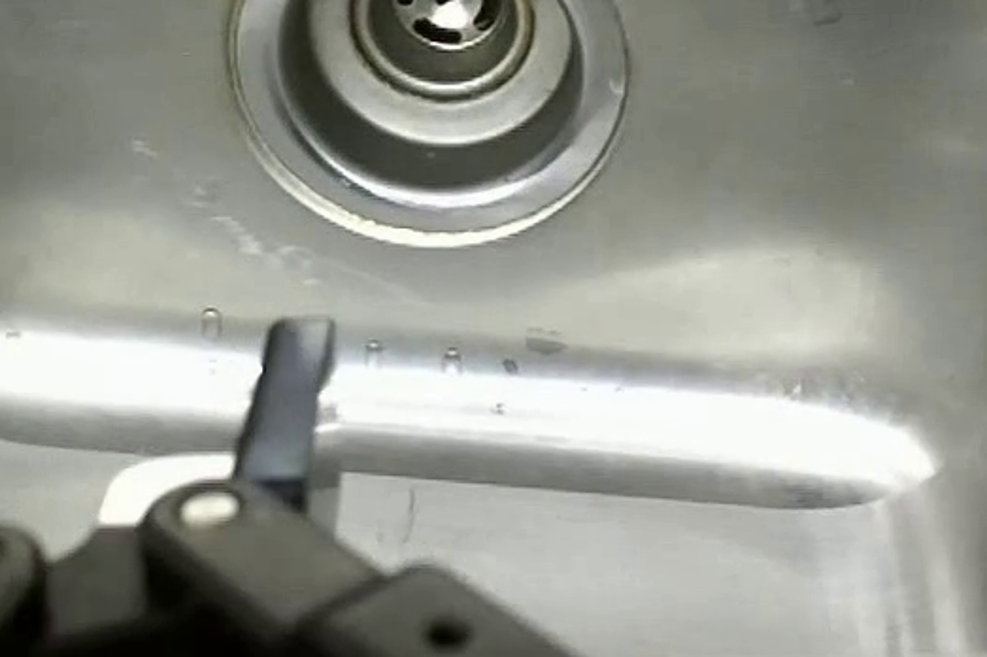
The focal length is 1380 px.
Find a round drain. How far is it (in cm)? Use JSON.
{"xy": [431, 87], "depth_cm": 42.0}
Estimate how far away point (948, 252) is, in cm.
38.7
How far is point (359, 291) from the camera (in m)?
0.437
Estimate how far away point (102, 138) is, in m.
0.415
